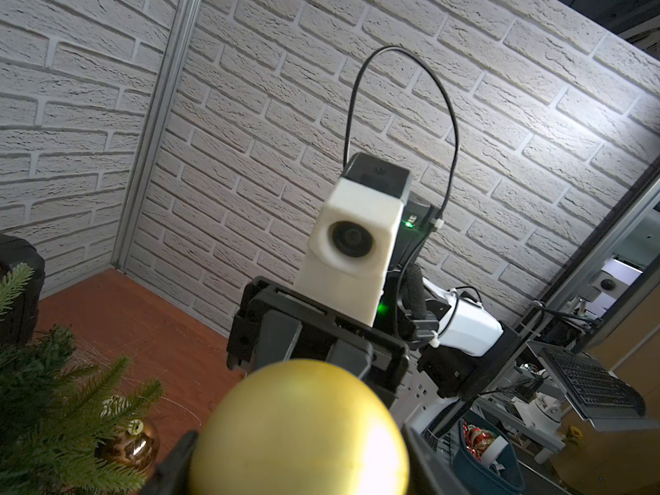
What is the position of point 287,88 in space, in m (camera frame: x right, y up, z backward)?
(-0.100, 0.335, -0.724)

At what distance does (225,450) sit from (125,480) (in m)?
0.220

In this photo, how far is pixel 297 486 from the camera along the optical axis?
0.069 metres

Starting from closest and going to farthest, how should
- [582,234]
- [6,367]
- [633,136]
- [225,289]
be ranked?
[6,367] < [633,136] < [582,234] < [225,289]

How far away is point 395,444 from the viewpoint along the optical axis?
8.3cm

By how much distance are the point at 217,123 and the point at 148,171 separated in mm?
227

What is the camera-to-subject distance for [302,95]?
2.378ft

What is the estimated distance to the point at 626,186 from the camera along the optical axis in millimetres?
715

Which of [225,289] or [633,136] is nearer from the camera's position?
[633,136]

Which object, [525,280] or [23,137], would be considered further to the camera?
[525,280]

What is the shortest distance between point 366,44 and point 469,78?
0.727 ft

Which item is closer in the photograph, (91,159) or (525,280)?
(91,159)

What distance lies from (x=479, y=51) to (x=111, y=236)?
97.6 centimetres

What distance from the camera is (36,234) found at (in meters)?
0.599

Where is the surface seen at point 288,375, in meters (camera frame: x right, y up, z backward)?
(-0.012, -0.034, -0.089)

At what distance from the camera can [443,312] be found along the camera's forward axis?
0.427 meters

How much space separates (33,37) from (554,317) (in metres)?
1.069

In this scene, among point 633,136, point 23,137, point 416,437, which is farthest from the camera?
point 633,136

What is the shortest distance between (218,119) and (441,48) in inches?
19.98

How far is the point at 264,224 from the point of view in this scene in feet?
2.690

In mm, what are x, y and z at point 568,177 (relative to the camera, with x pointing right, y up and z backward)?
(496, 136, -721)

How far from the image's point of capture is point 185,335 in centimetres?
74.9

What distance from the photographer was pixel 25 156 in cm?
50.6
